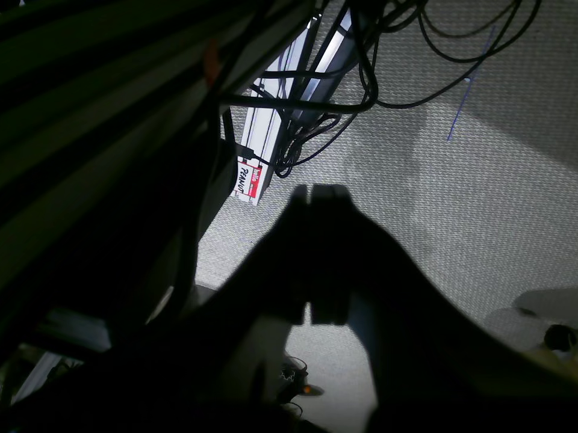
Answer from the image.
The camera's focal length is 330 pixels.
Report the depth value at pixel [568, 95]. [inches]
15.1 in from the camera.

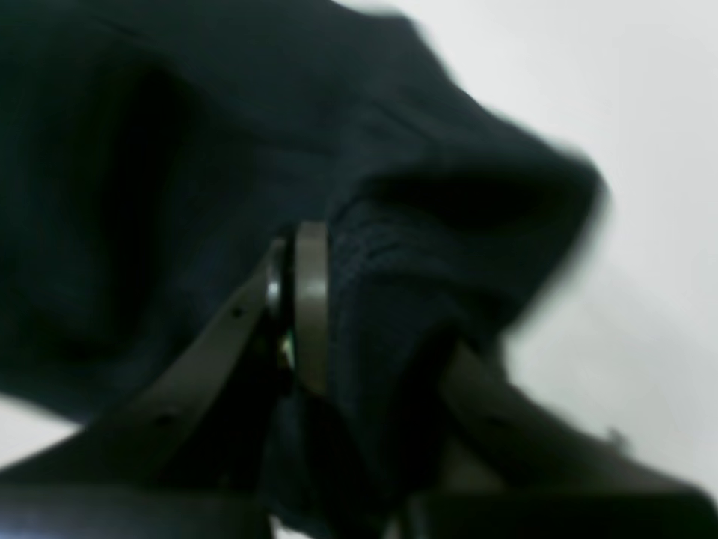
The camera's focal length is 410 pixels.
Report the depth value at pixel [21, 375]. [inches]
7.3 in from the camera.

